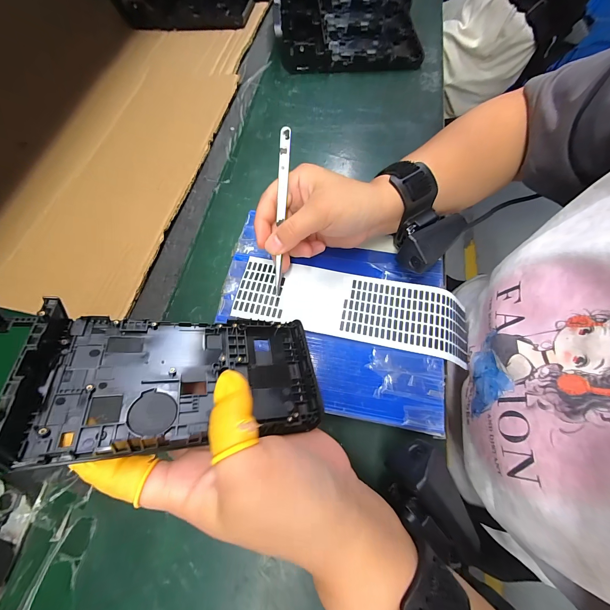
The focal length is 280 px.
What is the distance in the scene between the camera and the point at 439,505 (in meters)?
0.166

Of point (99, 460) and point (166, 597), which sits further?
point (166, 597)

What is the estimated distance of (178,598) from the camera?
0.191 m

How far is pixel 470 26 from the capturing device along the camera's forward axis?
2.336 ft

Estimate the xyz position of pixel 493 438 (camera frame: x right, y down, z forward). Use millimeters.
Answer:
(133, 95, 195)

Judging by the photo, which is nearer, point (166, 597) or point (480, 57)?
point (166, 597)

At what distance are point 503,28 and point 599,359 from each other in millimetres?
936

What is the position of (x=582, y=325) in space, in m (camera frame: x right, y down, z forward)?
(0.172, 0.013, 0.171)

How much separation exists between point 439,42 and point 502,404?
554 mm

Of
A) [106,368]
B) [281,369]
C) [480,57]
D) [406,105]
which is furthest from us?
[480,57]

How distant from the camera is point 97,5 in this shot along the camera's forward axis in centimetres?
52.7

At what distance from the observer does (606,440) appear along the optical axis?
14.2 centimetres

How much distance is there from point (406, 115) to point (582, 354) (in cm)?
35.3

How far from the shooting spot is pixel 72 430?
12.6cm

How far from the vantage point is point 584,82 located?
211 mm

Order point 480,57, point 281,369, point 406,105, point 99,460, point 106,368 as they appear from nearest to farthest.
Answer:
point 99,460
point 106,368
point 281,369
point 406,105
point 480,57

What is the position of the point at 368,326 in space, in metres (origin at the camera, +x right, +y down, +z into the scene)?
(0.057, 0.019, 0.248)

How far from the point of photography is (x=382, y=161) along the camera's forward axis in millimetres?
343

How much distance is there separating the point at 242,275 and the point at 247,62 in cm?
37.7

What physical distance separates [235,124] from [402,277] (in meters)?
0.298

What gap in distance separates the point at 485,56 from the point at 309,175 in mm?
870

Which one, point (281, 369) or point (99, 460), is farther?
point (281, 369)

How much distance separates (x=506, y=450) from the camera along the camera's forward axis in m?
0.184
